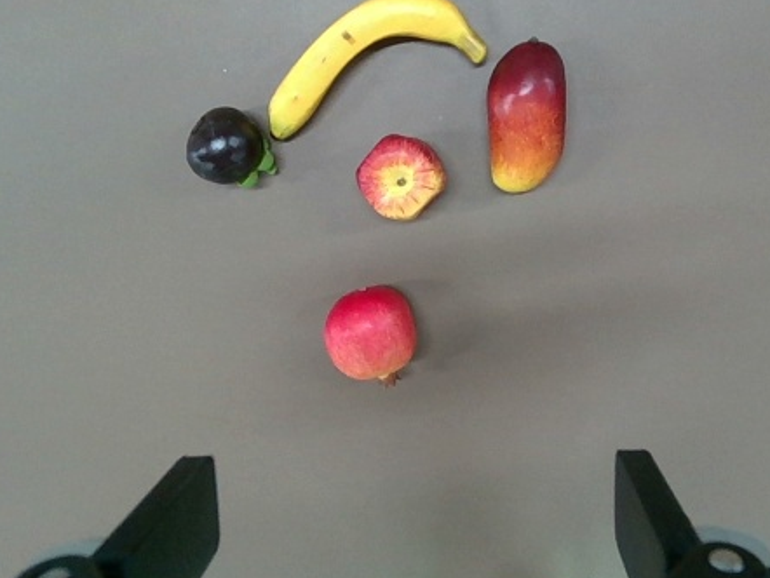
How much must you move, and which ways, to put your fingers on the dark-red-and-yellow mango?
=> 5.7 cm right; 12.0 cm up; 36.7 cm forward.
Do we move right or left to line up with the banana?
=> Left.
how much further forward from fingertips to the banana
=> ~38.2 cm.
